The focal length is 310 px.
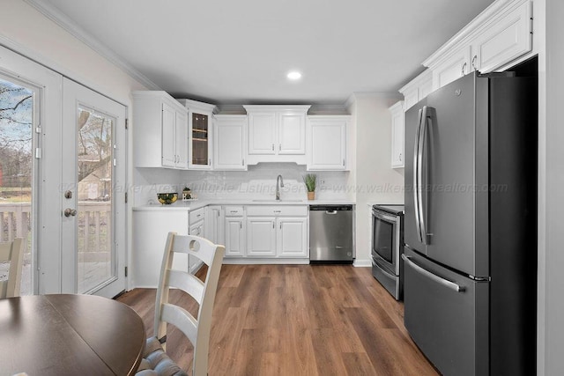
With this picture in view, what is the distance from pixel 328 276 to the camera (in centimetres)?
388

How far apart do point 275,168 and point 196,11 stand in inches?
120

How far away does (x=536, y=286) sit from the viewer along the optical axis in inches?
61.2

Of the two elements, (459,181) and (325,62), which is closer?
(459,181)

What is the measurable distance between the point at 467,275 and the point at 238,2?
7.27ft

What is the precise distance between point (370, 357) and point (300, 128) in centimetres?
333

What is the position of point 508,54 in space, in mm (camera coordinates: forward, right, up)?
(1766, 1298, 766)

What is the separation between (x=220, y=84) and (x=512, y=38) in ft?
10.1

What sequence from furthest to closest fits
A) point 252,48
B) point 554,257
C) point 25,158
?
point 252,48 → point 25,158 → point 554,257

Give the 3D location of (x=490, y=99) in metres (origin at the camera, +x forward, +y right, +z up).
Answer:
(1.54, 1.04, 0.44)

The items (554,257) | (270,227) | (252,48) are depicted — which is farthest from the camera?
(270,227)

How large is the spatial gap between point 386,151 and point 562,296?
306cm

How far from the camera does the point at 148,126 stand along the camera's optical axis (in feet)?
11.6

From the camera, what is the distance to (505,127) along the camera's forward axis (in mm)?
1552

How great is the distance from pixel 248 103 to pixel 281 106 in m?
0.59

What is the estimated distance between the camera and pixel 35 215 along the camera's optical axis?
6.94 ft

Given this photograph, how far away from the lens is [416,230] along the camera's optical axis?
2.08 metres

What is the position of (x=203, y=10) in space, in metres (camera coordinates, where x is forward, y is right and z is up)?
(2.22, -0.57, 1.28)

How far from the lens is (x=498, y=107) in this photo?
1.55 meters

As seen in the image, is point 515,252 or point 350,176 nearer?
point 515,252

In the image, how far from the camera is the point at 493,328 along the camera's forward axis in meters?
1.56

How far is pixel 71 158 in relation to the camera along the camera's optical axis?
2.46 meters

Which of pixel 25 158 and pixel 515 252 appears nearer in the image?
pixel 515 252
